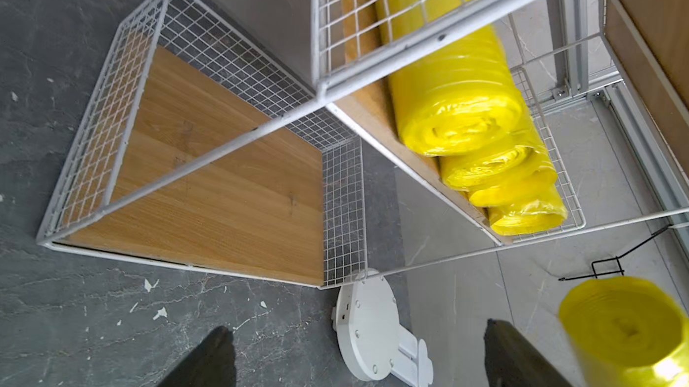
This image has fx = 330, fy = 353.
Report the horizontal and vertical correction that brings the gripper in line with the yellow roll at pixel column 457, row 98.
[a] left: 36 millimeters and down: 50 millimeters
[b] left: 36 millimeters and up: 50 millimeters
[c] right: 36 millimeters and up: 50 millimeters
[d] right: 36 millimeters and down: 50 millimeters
c
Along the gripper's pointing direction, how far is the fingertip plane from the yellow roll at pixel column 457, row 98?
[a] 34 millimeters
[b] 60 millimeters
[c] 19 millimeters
b
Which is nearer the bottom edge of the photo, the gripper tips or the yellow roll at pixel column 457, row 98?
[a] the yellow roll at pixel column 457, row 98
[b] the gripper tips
b
